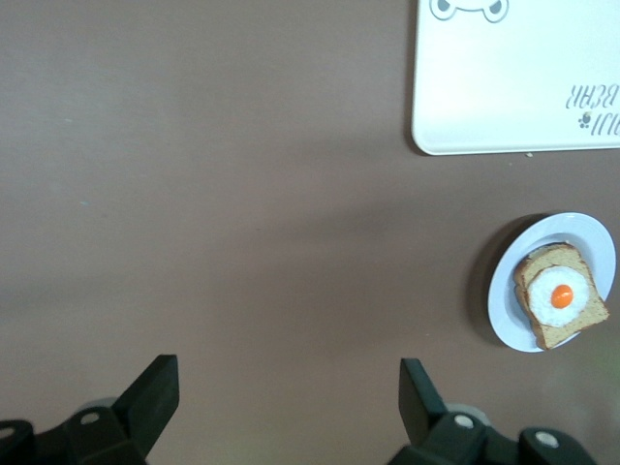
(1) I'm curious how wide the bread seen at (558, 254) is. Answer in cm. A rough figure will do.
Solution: 11
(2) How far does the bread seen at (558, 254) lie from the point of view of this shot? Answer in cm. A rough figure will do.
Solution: 54
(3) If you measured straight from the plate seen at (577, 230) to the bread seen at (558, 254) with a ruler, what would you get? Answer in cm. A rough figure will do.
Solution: 4
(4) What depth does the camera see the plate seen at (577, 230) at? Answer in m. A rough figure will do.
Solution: 0.53
